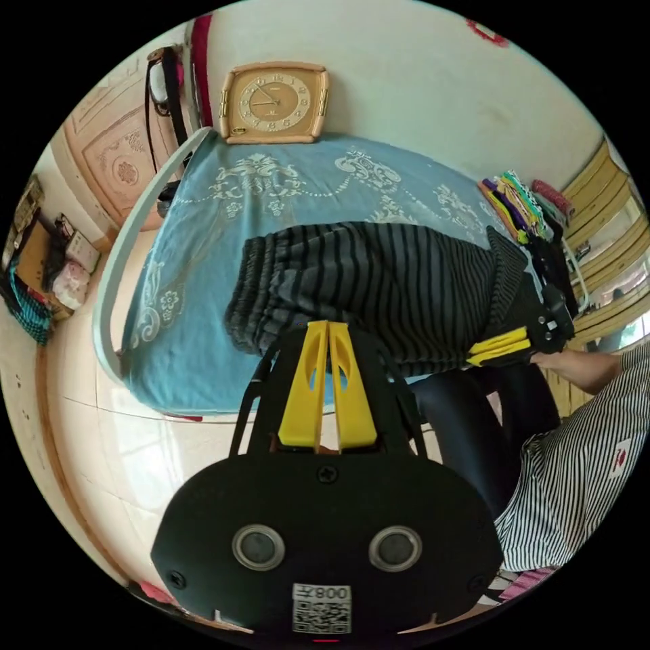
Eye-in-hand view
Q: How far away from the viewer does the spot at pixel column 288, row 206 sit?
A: 487 millimetres
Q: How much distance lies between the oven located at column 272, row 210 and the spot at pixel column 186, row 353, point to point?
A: not in this picture
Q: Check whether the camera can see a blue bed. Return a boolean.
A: true
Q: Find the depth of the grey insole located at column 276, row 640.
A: grey insole not found
